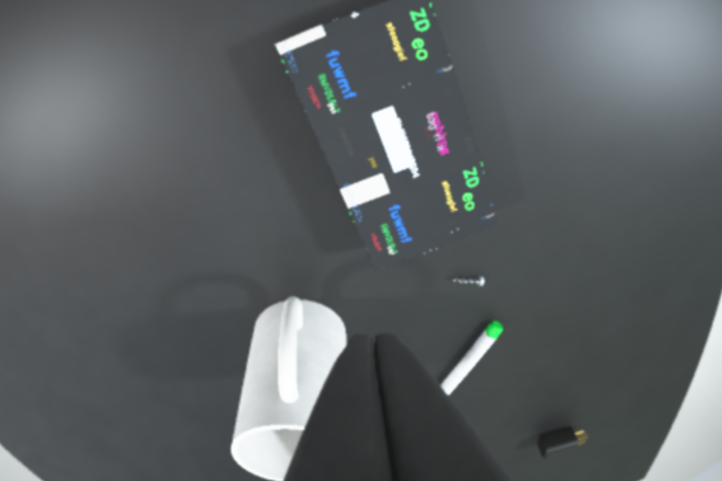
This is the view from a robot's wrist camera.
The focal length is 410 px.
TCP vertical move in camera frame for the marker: down
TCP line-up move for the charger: 26.0 centimetres to the right; 32.7 centimetres down
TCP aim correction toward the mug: 5.6 centimetres to the left; 10.3 centimetres down
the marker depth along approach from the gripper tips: 14.2 centimetres
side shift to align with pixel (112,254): 18.2 centimetres to the left
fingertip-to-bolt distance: 19.1 centimetres
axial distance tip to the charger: 13.4 centimetres
